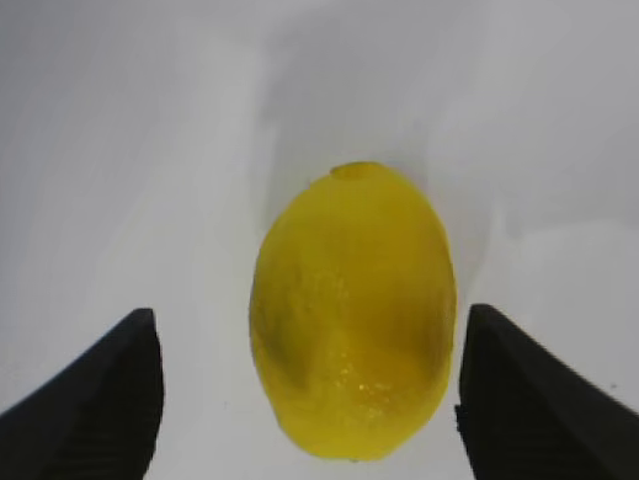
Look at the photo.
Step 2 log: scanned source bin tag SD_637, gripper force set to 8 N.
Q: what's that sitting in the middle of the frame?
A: It's a yellow, rounded fruit that looks like a lemon.
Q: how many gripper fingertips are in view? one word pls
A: Two
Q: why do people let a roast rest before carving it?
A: Resting helps the meat hold on to its juices when it's cut.
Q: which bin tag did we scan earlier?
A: Bin tag SD_637
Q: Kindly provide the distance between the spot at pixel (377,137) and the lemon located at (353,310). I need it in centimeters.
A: About 6.7 cm
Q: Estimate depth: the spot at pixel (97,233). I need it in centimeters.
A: About 17.0 cm
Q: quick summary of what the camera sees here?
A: A yellow, lemon-like fruit lies on a plain white surface, with dark gripper fingertips at the lower left and right.
